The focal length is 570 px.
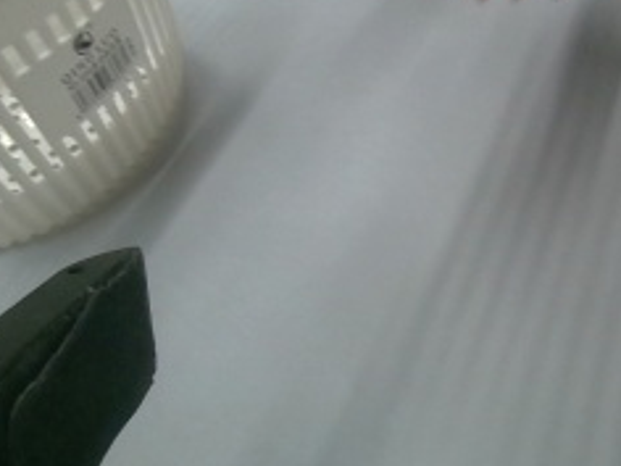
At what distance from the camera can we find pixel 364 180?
0.775ft

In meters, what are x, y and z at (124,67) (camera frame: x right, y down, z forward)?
(-0.066, -0.060, 0.211)

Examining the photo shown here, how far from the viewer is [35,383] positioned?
0.219 feet

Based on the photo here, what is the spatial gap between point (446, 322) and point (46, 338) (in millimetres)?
156

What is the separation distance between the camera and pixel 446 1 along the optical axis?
0.289 m

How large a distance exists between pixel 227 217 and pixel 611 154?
164 mm

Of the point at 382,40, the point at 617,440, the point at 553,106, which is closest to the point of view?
the point at 617,440

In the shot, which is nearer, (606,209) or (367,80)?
(606,209)

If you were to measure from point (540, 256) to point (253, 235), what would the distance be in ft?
0.365

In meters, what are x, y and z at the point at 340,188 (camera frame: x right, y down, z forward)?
(0.013, -0.018, 0.236)

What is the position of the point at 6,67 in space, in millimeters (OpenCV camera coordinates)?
(-87, -48, 171)

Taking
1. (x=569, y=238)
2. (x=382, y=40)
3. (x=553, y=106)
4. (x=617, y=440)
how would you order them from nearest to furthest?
(x=617, y=440)
(x=569, y=238)
(x=553, y=106)
(x=382, y=40)

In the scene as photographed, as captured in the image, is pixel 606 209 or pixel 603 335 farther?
pixel 606 209

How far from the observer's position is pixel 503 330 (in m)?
0.199

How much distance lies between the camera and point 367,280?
0.214 meters

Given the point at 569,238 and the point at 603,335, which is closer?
the point at 603,335

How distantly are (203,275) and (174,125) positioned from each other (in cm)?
7.7

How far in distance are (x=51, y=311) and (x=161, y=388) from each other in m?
0.134

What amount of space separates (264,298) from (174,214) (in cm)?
5.4

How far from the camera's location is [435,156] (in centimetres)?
24.0

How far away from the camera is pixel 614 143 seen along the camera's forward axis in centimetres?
23.7

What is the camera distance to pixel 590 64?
0.261 m

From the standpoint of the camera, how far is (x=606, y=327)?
0.197 metres
